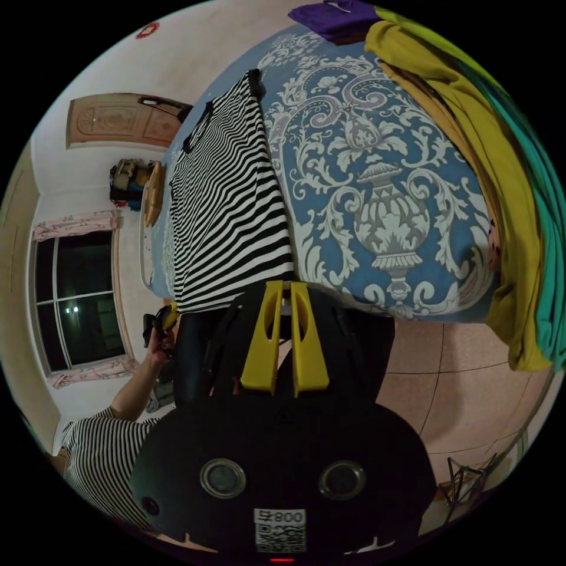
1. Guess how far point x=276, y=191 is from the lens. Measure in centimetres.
around 20.6 centimetres
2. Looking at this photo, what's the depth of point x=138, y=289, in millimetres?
around 2598 millimetres
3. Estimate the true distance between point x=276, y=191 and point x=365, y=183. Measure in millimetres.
around 119 millimetres
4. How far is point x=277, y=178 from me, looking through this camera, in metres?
around 0.213 metres
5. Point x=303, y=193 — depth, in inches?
around 7.4 inches
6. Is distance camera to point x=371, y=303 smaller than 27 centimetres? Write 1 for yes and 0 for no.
1
